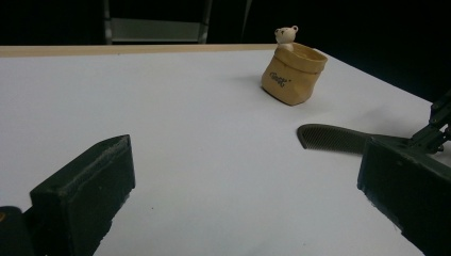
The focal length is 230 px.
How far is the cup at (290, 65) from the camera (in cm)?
35.0
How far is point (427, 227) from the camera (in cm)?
6.4
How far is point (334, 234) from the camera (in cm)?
19.7
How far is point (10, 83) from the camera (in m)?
0.261
